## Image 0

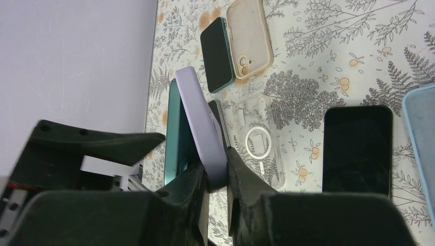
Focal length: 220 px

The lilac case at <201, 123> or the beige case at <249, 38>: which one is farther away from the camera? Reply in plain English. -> The beige case sits farther back.
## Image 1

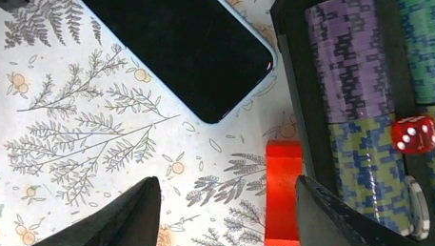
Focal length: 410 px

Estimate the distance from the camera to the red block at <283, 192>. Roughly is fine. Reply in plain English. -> Its depth is about 30 cm.
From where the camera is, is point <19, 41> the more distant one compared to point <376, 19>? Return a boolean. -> true
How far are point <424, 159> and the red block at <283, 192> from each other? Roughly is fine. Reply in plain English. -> ~10 cm
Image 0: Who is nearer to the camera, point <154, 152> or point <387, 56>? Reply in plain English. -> Point <387, 56> is in front.
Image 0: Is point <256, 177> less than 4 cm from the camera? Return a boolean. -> false
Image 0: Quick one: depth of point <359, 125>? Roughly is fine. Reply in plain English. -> Estimated at 26 cm.
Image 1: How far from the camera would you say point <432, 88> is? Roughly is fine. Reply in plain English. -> Around 22 cm.
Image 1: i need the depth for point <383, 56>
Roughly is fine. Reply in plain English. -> About 23 cm.
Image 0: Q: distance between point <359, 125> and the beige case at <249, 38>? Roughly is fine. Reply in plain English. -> They're about 23 cm apart.
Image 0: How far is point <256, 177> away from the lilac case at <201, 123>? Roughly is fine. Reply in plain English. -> It's about 4 cm.
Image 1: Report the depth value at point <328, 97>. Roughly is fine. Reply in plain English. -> 24 cm, roughly.
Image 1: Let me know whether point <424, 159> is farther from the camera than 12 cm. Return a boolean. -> true
